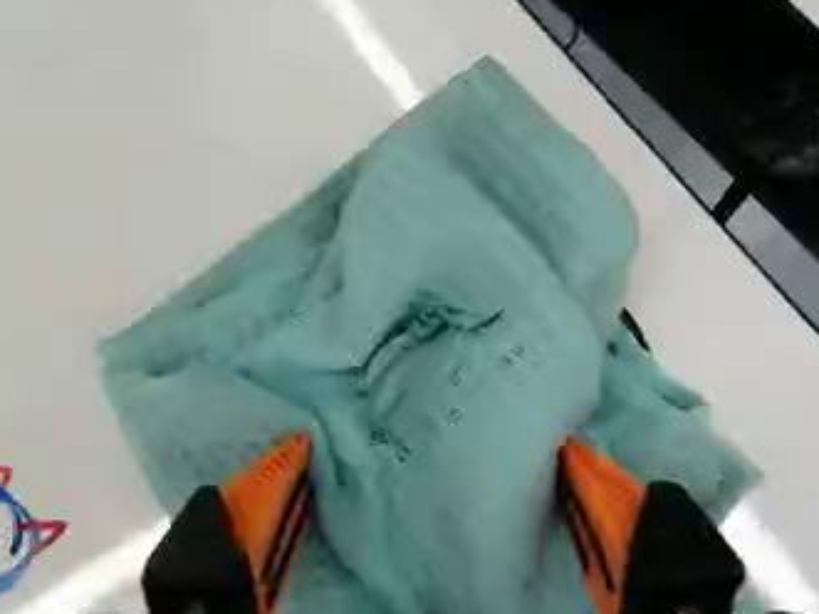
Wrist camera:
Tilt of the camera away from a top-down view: 18 deg
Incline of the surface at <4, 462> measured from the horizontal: 0 deg
